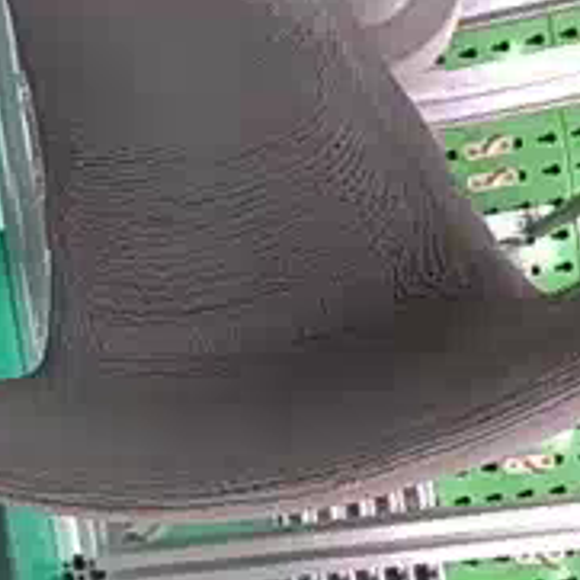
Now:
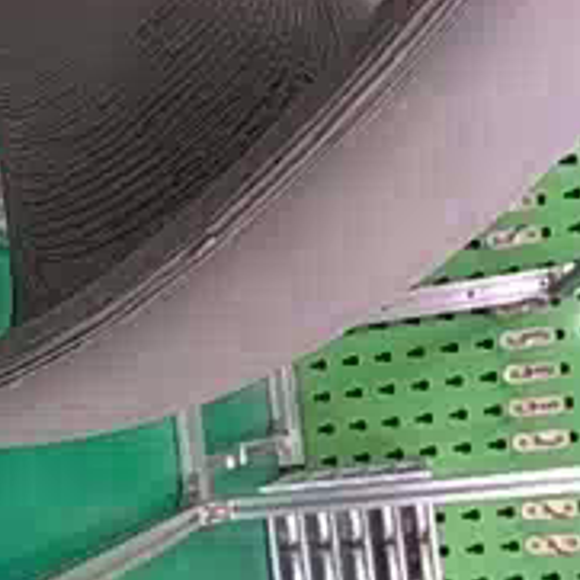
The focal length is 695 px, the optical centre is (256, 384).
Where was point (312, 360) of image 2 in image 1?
hidden
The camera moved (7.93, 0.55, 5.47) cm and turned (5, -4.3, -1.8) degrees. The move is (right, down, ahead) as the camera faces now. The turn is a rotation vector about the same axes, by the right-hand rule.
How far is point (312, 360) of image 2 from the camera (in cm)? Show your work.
Same point in image 1: hidden, so can't triangulate
Depth ≈ 106.8 cm
